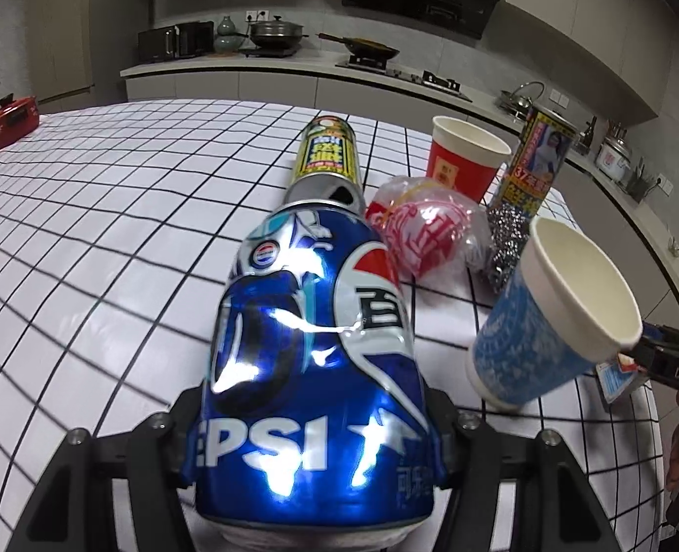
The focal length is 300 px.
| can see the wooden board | No |
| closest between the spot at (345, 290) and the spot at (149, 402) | The spot at (345, 290) |
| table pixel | (74, 244) |
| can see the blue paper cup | Yes |
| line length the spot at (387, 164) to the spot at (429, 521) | 320 mm |
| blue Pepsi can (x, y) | (315, 368) |
